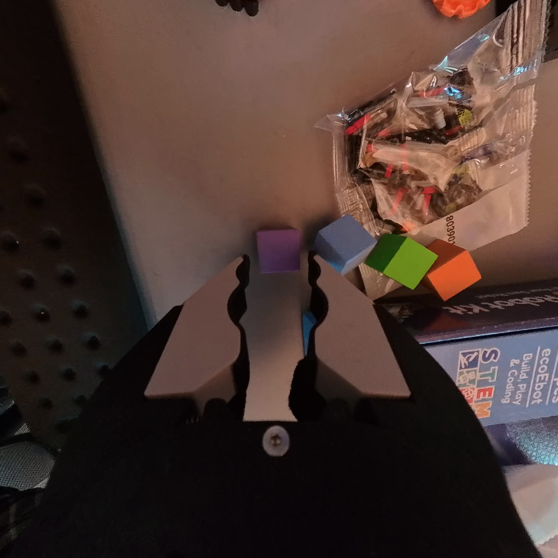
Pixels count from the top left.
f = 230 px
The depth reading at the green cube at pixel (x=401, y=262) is 14.0 cm.
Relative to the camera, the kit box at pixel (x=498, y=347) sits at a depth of 12.8 cm.
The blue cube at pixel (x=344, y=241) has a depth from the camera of 13.3 cm.
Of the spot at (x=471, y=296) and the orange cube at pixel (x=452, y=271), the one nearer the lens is the orange cube at pixel (x=452, y=271).
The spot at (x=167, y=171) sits 14.5 cm from the camera.
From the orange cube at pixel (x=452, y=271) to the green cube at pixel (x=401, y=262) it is 3.2 cm.
